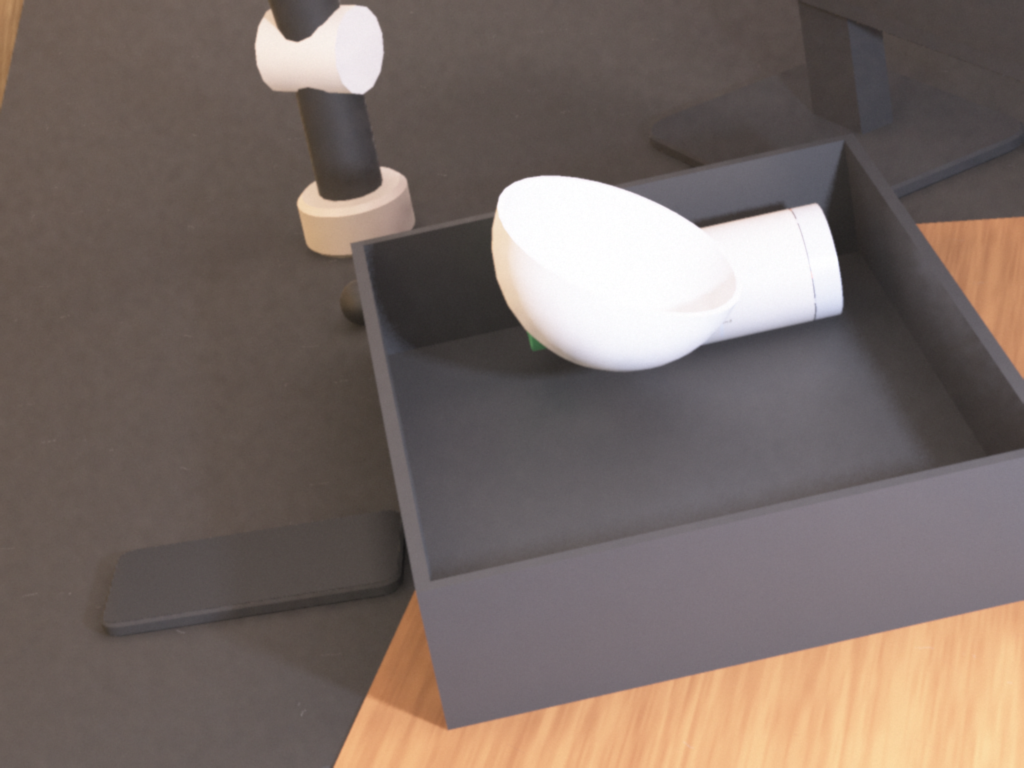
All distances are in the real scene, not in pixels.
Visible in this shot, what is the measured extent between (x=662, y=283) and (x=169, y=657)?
34.5cm

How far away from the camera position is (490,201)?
173.9 cm

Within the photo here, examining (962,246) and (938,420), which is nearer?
(938,420)

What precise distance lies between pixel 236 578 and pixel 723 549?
289 mm

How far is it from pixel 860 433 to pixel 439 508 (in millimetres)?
223

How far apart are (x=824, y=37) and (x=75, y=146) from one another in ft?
1.959

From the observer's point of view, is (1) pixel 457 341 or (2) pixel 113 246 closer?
(1) pixel 457 341

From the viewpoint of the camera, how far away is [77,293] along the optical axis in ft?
5.666

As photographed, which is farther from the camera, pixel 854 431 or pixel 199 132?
pixel 199 132

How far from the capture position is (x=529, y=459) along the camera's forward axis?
4.624ft

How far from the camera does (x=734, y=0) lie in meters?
1.995

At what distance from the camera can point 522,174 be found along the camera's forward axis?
177.0 centimetres

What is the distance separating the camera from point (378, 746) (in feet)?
3.945

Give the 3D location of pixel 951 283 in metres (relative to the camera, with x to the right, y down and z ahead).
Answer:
(0.224, -0.051, 1.343)

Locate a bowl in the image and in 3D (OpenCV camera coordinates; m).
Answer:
(613, 264), at (0.056, -0.066, 1.452)

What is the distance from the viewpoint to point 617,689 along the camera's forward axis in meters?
1.206

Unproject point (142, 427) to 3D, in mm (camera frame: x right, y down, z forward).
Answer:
(-216, 25, 1536)

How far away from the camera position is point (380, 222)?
5.539 feet
